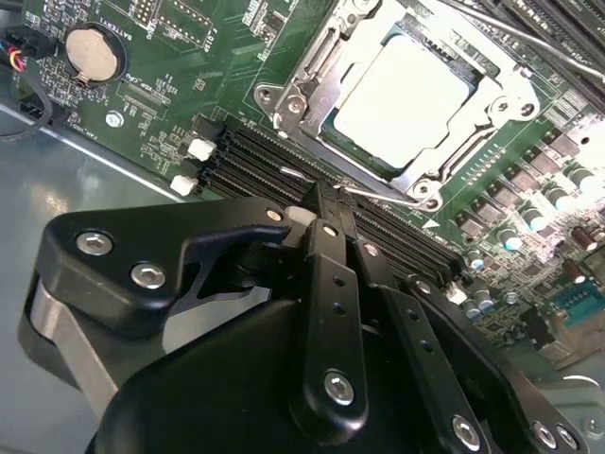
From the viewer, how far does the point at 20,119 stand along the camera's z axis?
16.0 cm

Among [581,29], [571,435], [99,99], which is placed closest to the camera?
[571,435]

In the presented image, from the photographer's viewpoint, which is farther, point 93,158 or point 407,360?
point 93,158

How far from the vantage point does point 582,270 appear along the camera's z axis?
197mm

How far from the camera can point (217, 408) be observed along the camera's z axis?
0.057 metres

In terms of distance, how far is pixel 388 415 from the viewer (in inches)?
2.74

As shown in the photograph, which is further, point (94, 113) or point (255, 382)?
point (94, 113)

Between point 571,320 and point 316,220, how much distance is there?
18.1cm

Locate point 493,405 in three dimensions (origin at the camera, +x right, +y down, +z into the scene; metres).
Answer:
(0.046, 0.043, 0.088)

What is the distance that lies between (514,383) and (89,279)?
96 millimetres

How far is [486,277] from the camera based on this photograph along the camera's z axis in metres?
0.208

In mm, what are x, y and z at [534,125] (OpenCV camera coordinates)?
(100, -43, 158)

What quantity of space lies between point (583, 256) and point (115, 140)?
24.3 centimetres

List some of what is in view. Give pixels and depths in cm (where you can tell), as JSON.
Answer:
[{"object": "cpu cover", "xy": [312, 76], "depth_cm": 14.6}, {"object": "thin wire locking lever", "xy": [379, 197]}]

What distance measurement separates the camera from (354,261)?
0.118 meters

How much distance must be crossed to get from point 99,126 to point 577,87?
202mm

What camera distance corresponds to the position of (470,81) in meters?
0.147

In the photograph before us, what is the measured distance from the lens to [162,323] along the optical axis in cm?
7.1
